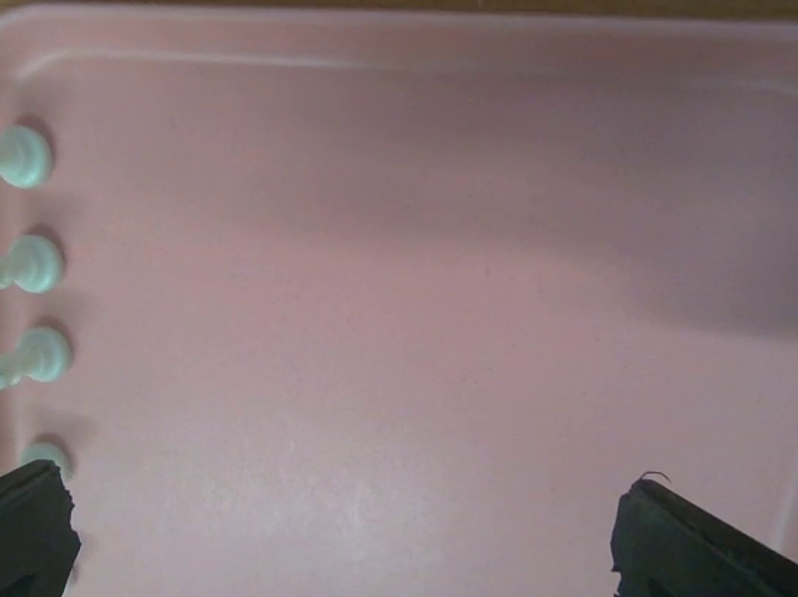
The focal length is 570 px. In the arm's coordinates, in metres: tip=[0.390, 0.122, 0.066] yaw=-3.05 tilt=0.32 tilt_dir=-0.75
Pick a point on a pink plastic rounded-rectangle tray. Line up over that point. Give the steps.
Pink plastic rounded-rectangle tray: pixel (419, 278)
Where the gripper would land: (393, 394)
Error right in the picture ~ 0.005 m
Error up in the picture ~ 0.030 m
Picture right, in the arm's axes = (cos(yaw), sin(yaw)) = (cos(-3.05), sin(-3.05)) = (-0.996, -0.091)
Picture up, in the arm's axes = (-sin(yaw), cos(yaw)) = (0.091, -0.996)
Move = error right * picture right + error up * picture up = 0.005 * (-0.996, -0.091) + 0.030 * (0.091, -0.996) = (-0.002, -0.030) m
New position = tip + move = (0.390, 0.122) + (-0.002, -0.030) = (0.388, 0.092) m
Distance to move = sqrt((-0.002)**2 + (-0.030)**2) = 0.030 m
Lined up before the move (within 0.02 m)? 0.030 >= 0.02, so no
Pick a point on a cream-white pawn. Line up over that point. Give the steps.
Cream-white pawn: pixel (18, 154)
Where the gripper would land: (393, 394)
Error right in the picture ~ -0.096 m
Error up in the picture ~ 0.059 m
Picture right, in the arm's axes = (cos(yaw), sin(yaw)) = (cos(-3.05), sin(-3.05)) = (-0.996, -0.091)
Picture up, in the arm's axes = (-sin(yaw), cos(yaw)) = (0.091, -0.996)
Move = error right * picture right + error up * picture up = -0.096 * (-0.996, -0.091) + 0.059 * (0.091, -0.996) = (0.101, -0.050) m
New position = tip + move = (0.390, 0.122) + (0.101, -0.050) = (0.491, 0.072) m
Distance to move = sqrt(0.101**2 + (-0.050)**2) = 0.113 m
Lined up before the move (within 0.02 m)? 0.113 >= 0.02, so no
